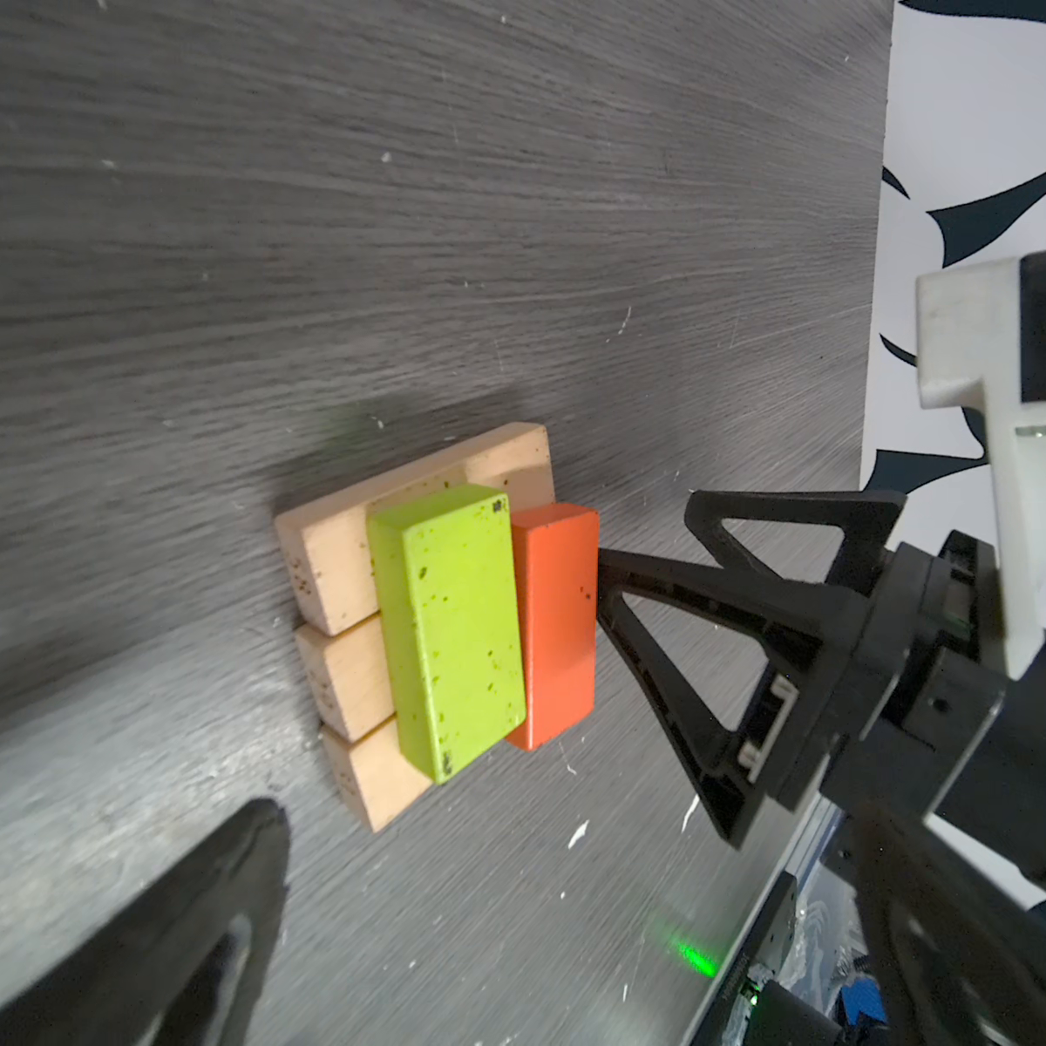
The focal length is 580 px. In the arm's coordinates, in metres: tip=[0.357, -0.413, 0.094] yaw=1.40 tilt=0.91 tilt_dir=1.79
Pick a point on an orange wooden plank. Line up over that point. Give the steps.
Orange wooden plank: pixel (553, 624)
Where the gripper would land: (353, 709)
Offset right in the image ≈ 0.046 m
Offset up in the image ≈ 0.010 m
Image right, in the arm's axes = (cos(yaw), sin(yaw)) = (cos(1.40), sin(1.40)) = (0.170, 0.985)
Image up, in the arm's axes = (-sin(yaw), cos(yaw)) = (-0.985, 0.170)
Move = offset right * image right + offset up * image up = 0.046 * (0.170, 0.985) + 0.010 * (-0.985, 0.170) = (-0.002, 0.047) m
Target = tip + move = (0.357, -0.413) + (-0.002, 0.047) = (0.355, -0.366) m
Length of the move = sqrt((-0.002)^2 + 0.047^2) = 0.047 m
Lined up before moving (within 0.02 m)? 0.047 >= 0.02, so no
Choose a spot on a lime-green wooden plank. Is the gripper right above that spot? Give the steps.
Lime-green wooden plank: pixel (451, 633)
Where the gripper would land: (353, 709)
Offset right in the image ≈ 0.016 m
Offset up in the image ≈ 0.016 m
Image right, in the arm's axes = (cos(yaw), sin(yaw)) = (cos(1.40), sin(1.40)) = (0.170, 0.985)
Image up, in the arm's axes = (-sin(yaw), cos(yaw)) = (-0.985, 0.170)
Move = offset right * image right + offset up * image up = 0.016 * (0.170, 0.985) + 0.016 * (-0.985, 0.170) = (-0.013, 0.018) m
Target = tip + move = (0.357, -0.413) + (-0.013, 0.018) = (0.344, -0.395) m
Length of the move = sqrt((-0.013)^2 + 0.018^2) = 0.022 m
Lined up (within 0.02 m)? 0.022 >= 0.02, so no
